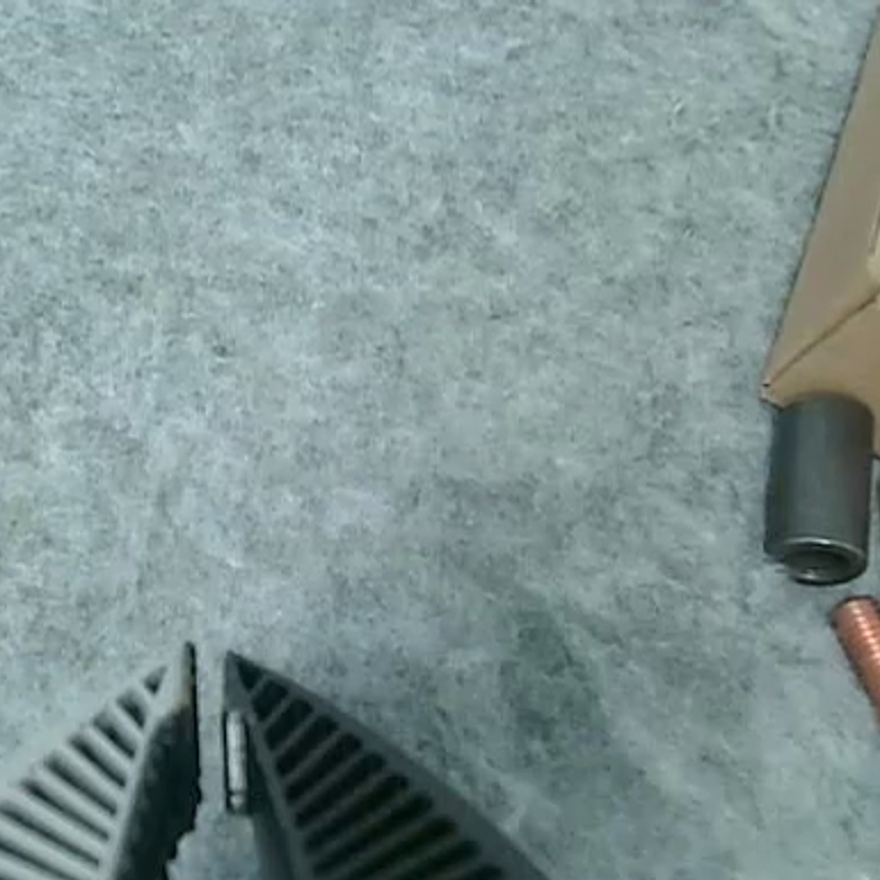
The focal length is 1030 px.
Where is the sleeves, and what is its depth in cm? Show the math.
Pixel: (824, 490)
Endpoints: (815, 584), (821, 394)
Size in the image = sqrt((821 - 815)^2 + (584 - 394)^2) = 190 px
Physical size ≈ 3.8 cm
Distance = focal length * physical size / size in the image = 1030 * 3.8 / 190 = 20.6 cm
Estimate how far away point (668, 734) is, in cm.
18.6
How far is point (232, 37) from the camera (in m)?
0.240
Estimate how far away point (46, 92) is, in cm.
22.6
